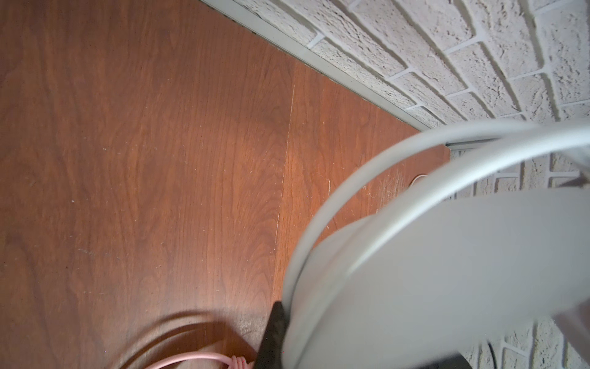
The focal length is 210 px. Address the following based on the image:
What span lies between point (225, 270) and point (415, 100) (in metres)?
0.512

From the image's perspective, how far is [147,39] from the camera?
8.27 inches

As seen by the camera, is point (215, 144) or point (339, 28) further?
point (339, 28)

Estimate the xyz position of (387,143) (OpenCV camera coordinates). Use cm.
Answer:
(21.2, -9.7, 45.2)

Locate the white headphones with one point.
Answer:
[447,271]

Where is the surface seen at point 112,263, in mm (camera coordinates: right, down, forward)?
(-175, 66, 204)

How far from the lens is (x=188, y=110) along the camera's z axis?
0.768 feet

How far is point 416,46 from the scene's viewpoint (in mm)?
322

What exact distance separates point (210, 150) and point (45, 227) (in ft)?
0.505

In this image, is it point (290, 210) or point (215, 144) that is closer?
point (215, 144)

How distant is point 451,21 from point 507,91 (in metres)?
0.248

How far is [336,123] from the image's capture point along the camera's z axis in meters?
0.364

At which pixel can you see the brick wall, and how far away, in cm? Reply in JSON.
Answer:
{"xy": [447, 47], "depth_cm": 31.8}

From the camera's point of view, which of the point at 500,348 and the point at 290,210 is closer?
the point at 290,210

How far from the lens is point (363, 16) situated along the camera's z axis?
0.280 metres

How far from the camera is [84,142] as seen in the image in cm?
18.8

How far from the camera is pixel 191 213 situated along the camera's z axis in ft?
0.793

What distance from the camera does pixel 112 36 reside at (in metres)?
0.195

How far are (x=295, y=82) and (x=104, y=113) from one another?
0.766 ft
